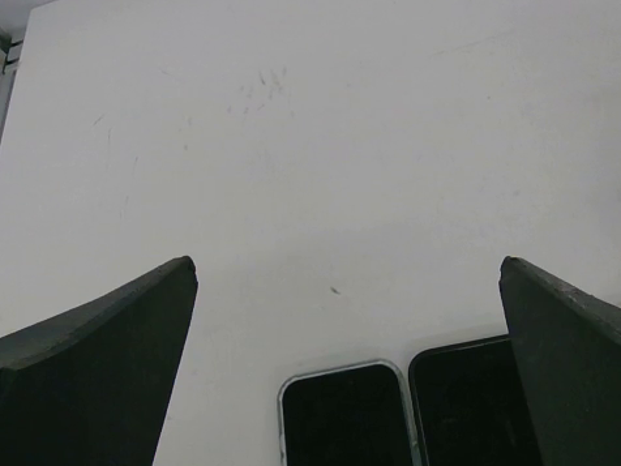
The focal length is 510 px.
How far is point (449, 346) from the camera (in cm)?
28.9
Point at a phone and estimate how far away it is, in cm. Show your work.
Location: (347, 450)
Endpoints: (282, 449), (411, 437)
Size in pixels = √((411 − 282)² + (449 − 437)²) = 130 px
True size ≈ 7.2 cm
Distance = focal length × true size ÷ size in pixels = 510 × 7.2 ÷ 130 = 28.2 cm
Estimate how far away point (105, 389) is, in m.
0.095
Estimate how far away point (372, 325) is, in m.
0.315
